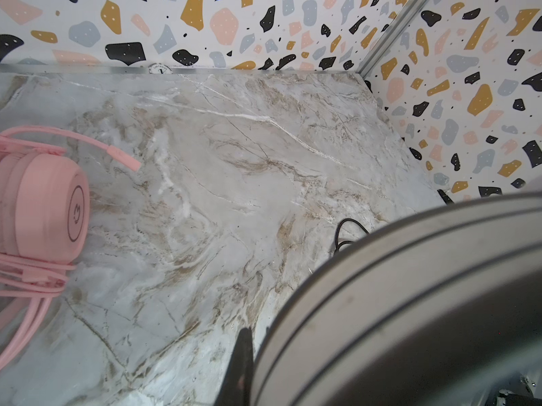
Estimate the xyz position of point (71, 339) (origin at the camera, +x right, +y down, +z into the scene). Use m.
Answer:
(-0.197, 0.126, 0.211)

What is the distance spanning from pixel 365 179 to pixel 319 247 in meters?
0.216

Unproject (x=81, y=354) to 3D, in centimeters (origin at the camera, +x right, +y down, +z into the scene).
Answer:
(-18.6, 13.9, 20.9)

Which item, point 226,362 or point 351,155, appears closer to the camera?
point 226,362

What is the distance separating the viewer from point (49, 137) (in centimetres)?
27.8

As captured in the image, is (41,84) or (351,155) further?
(351,155)

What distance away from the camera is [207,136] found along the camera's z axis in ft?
1.246

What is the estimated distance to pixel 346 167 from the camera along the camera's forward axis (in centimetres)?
50.4

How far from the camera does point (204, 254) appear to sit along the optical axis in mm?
299

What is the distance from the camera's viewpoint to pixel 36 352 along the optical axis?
7.77 inches

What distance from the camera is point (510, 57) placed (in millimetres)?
532

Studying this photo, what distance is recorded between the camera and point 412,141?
0.710 meters

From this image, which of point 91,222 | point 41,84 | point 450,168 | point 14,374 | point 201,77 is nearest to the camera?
point 14,374

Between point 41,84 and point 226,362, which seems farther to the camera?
point 41,84

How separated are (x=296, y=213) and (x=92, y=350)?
308mm

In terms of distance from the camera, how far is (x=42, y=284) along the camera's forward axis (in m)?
0.183

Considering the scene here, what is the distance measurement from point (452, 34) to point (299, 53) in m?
0.373

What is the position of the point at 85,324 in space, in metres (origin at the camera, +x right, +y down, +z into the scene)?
(-0.189, 0.116, 0.220)

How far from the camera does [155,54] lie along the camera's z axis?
40.4cm

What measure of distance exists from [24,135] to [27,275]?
7.46 inches

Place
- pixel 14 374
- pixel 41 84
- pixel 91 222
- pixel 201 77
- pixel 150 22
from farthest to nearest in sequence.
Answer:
pixel 201 77, pixel 150 22, pixel 41 84, pixel 91 222, pixel 14 374

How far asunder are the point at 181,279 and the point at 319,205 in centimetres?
26.3

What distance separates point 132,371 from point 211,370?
81 mm
